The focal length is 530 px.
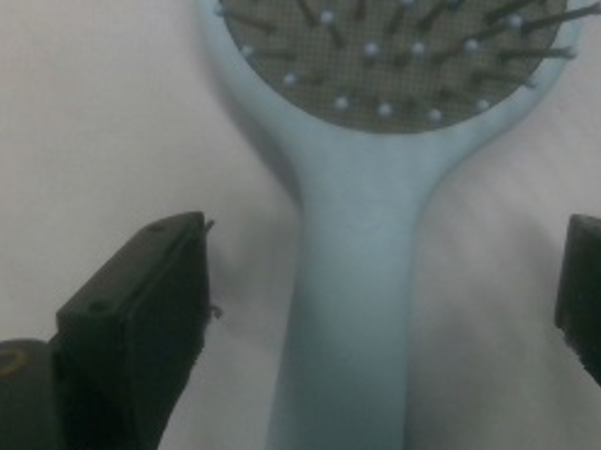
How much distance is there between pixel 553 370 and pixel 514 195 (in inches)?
1.56

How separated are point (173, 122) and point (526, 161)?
0.079m

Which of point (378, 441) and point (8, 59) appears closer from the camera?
point (378, 441)

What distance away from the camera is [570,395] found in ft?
0.373

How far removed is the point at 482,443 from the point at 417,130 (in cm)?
7.5

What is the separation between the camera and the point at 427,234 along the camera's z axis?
0.379 ft

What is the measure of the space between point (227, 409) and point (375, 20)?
0.293 feet

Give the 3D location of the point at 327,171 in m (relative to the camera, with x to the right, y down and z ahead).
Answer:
(0.004, -0.009, 0.086)

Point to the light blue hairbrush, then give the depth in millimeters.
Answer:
(356,283), 87 millimeters

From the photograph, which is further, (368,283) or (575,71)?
(575,71)

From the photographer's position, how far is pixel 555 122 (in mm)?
113

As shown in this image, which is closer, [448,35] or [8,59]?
[448,35]

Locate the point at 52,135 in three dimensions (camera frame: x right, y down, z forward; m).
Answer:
(-0.056, -0.020, 0.122)

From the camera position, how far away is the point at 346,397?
8.6 cm

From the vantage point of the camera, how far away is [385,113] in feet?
0.272

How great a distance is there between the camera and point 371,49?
8.1 cm

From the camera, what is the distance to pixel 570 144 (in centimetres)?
11.2

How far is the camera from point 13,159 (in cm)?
12.2
